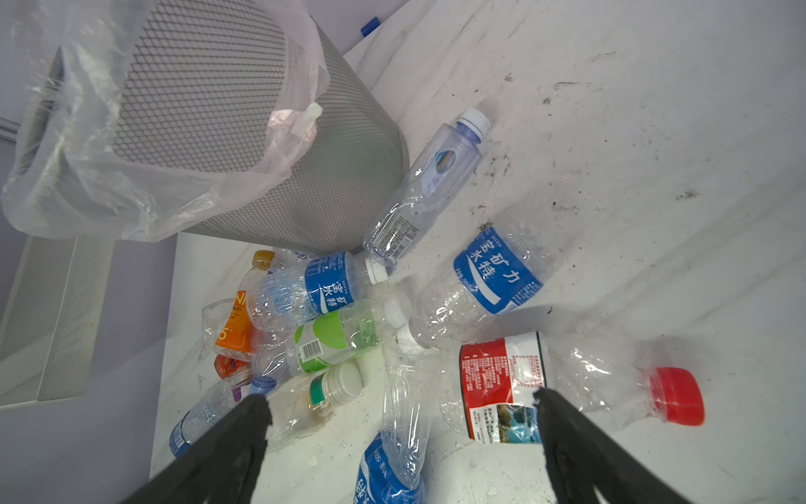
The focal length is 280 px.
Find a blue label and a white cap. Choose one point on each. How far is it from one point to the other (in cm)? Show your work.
Blue label: pixel (491, 271), depth ≈ 22.8 cm
White cap: pixel (474, 119), depth ≈ 28.9 cm
Difference in the image plane ≈ 14.0 cm
Depth difference = 28.9 - 22.8 = 6.1 cm
Straight-line distance = sqrt(difference in the image plane^2 + depth difference^2) = sqrt(14.0^2 + 6.1^2) = 15.3 cm
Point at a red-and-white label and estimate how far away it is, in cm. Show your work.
Location: (502, 375)
Opposite edges: (463, 397), (542, 386)
Apparent span = sqrt((542 - 463)^2 + (397 - 386)^2) = 80 px
Physical span ≈ 6.0 cm
Depth = focal length * physical span / apparent span = 280 * 6.0 / 80 = 21.0 cm
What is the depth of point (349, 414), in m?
0.349
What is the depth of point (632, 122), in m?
0.252
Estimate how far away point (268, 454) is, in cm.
40.6
